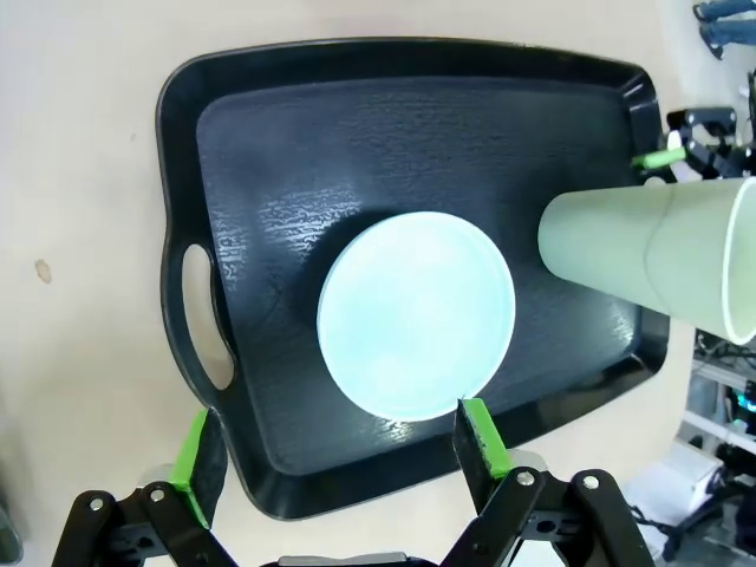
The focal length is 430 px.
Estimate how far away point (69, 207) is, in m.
0.206
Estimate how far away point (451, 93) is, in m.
0.263
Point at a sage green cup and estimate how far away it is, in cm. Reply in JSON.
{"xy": [662, 255], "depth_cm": 18.7}
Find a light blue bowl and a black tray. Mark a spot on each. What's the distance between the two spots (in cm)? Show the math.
Light blue bowl: at (417, 313), depth ≈ 22.2 cm
Black tray: at (295, 177), depth ≈ 24.3 cm
Offset in the image plane ≈ 10.4 cm
Depth offset = 24.3 - 22.2 = 2.1 cm
Total distance = √(offset in the image plane² + depth offset²) = √(10.4² + 2.1²) = 10.6 cm
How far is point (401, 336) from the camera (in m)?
0.222
